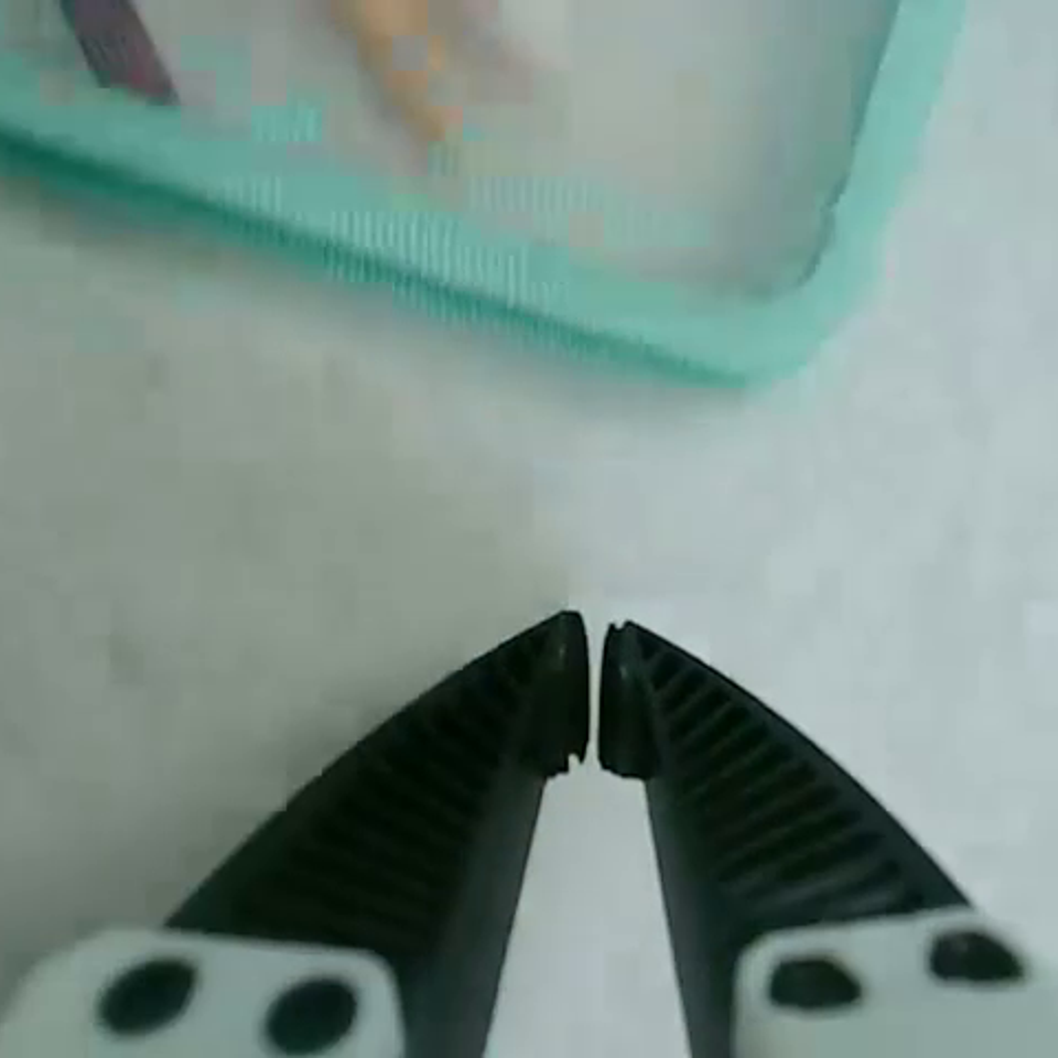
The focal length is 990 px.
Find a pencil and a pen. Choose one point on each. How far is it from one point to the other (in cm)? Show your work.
Pencil: pixel (408, 42), depth: about 16.1 cm
Pen: pixel (111, 42), depth: about 15.2 cm
Offset in the image plane: about 4.4 cm
Depth offset = 16.1 - 15.2 = 0.9 cm
Straight-line distance = sqrt(offset in the image plane^2 + depth offset^2) = sqrt(4.4^2 + 0.9^2) = 4.5 cm
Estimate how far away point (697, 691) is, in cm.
12.0
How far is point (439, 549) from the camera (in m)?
0.150
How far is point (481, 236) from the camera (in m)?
0.153
